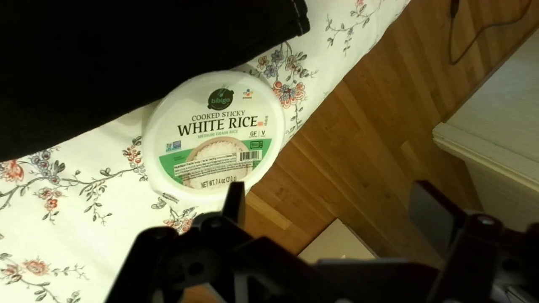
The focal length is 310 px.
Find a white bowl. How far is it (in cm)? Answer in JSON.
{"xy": [215, 134], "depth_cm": 28.6}
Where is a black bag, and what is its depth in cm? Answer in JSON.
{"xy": [105, 63], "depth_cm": 21.3}
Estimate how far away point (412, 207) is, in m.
0.159
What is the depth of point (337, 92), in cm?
125.4
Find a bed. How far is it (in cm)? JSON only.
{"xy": [71, 219], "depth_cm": 28.4}
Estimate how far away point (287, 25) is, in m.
0.253
